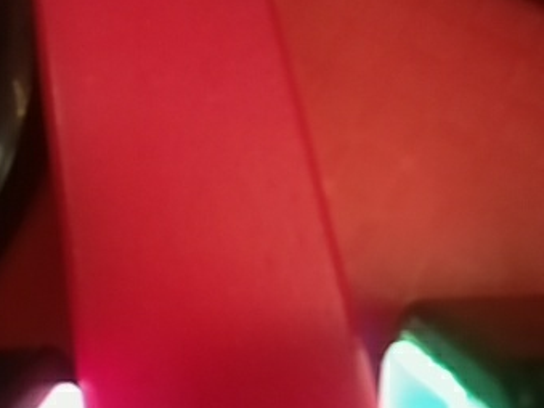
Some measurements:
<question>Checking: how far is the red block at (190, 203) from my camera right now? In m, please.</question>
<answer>0.058 metres</answer>
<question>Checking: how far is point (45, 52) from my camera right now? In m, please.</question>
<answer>0.062 metres</answer>
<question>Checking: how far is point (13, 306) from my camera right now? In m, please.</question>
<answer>0.067 metres</answer>
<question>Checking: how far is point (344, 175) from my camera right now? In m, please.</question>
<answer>0.074 metres</answer>
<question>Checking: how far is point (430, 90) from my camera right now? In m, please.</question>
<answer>0.078 metres</answer>
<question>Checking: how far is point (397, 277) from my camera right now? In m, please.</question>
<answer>0.072 metres</answer>
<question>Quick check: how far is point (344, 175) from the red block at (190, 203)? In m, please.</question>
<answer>0.025 metres</answer>
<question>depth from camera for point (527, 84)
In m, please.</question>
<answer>0.079 metres</answer>
